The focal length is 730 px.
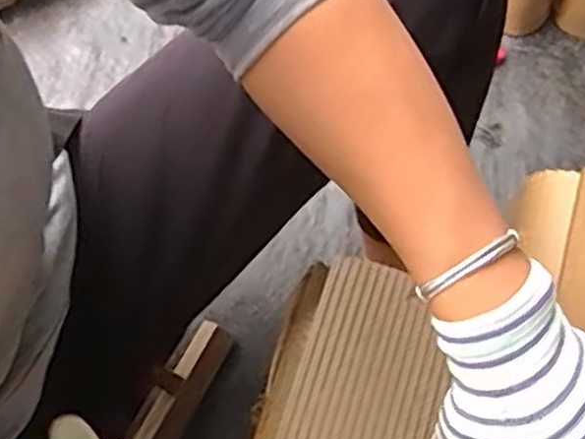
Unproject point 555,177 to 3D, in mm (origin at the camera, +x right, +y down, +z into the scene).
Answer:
(151, -24, 404)

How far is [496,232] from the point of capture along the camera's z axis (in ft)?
1.04

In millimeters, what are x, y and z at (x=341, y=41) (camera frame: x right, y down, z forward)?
(22, -76, 308)

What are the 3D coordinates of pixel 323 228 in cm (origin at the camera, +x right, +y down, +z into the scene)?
(3.7, 1.0, 81.4)

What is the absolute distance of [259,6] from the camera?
31.4cm

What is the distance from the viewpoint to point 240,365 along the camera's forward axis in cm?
76.5

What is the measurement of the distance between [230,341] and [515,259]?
19.33 inches

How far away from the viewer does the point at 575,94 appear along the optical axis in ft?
2.78

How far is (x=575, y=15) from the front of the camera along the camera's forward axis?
2.783ft

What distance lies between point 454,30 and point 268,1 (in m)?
0.18

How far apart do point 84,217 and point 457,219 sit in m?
0.26

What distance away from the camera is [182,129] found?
478 millimetres

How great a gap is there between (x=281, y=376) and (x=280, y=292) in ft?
0.84

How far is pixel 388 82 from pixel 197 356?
514mm

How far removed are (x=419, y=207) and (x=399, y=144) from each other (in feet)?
0.09

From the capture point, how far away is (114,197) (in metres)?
0.48

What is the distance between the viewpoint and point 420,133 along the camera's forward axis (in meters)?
0.31

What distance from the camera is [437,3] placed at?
43.1 centimetres
